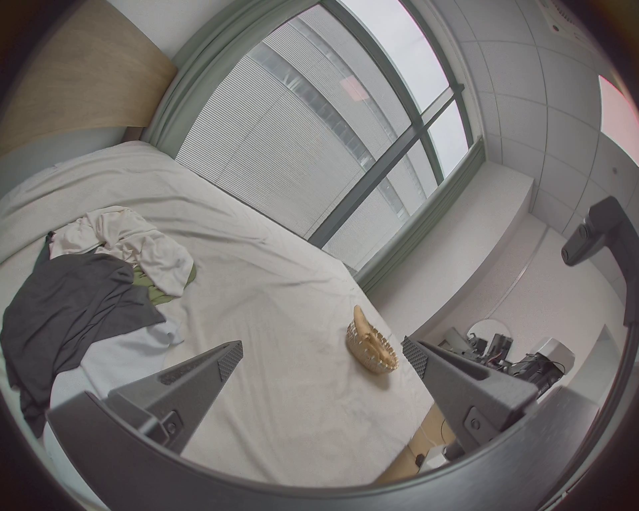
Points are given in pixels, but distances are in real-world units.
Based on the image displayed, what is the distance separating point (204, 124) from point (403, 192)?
1872 mm

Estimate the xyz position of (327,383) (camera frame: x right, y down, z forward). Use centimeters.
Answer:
(2.3, 36.2, 42.5)

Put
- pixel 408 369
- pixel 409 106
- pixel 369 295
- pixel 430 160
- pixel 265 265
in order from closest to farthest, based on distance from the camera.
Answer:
pixel 265 265 < pixel 408 369 < pixel 409 106 < pixel 430 160 < pixel 369 295

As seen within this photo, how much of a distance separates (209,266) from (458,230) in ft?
7.971

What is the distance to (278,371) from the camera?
36.5 cm

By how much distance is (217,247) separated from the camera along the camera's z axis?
0.550 m

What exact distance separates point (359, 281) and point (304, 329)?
1.546 metres

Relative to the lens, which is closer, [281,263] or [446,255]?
[281,263]

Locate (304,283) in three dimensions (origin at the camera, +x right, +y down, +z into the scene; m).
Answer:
(-0.074, 0.131, 0.828)

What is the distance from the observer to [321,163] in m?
1.303

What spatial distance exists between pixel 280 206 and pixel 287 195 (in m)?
0.101

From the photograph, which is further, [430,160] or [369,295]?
[369,295]

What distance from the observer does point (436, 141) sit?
4.858 ft

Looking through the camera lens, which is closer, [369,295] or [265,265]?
[265,265]

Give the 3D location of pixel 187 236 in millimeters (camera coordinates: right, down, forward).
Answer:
(-423, -63, 471)

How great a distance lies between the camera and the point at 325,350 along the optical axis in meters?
0.540

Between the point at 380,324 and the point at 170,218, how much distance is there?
130.4cm

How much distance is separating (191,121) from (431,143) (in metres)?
2.177

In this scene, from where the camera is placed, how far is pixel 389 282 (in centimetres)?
211.3

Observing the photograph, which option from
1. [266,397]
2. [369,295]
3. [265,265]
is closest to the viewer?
[266,397]

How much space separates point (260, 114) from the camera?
0.934 m

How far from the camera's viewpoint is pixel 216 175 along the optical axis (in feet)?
3.401

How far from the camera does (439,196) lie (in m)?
1.730
